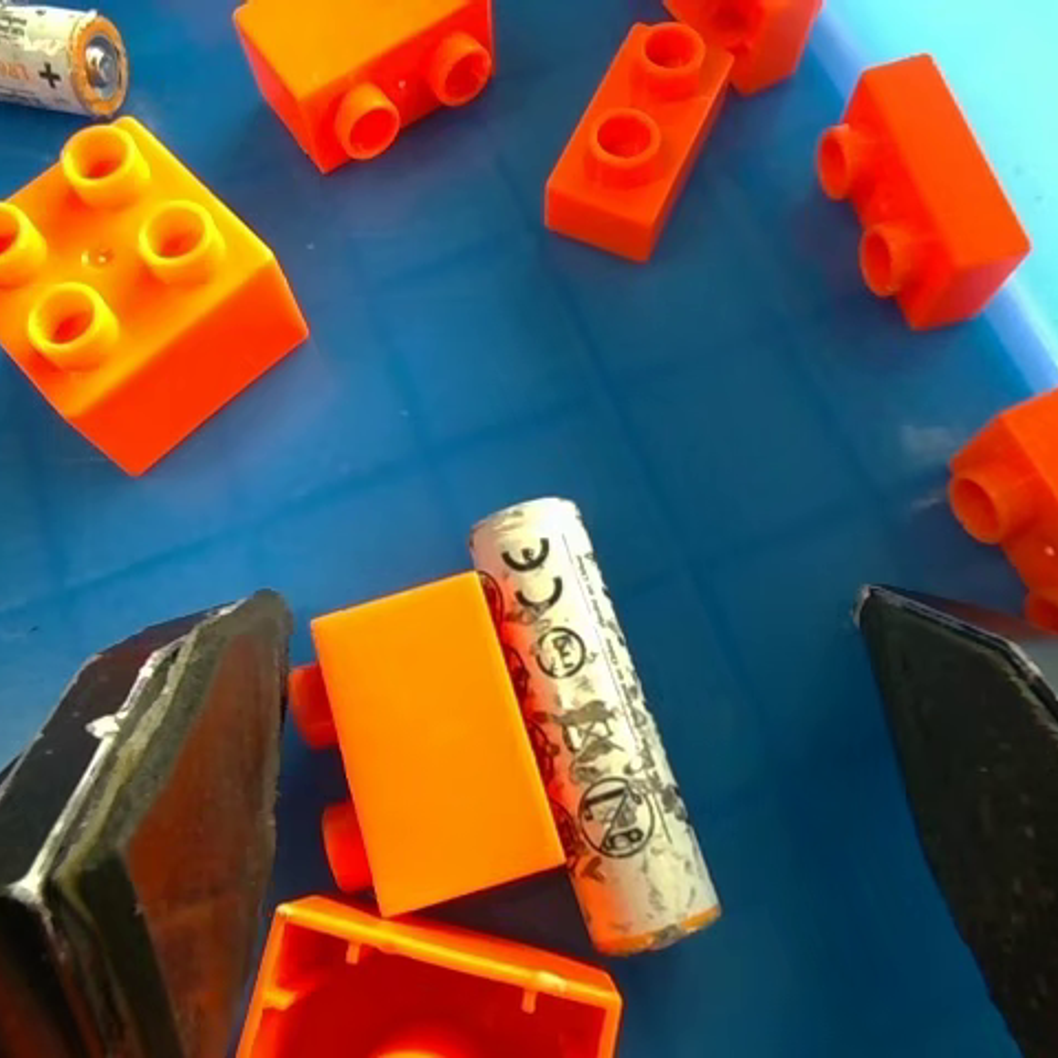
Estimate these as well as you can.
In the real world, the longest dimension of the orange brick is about 30 mm.
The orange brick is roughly 18 mm across.
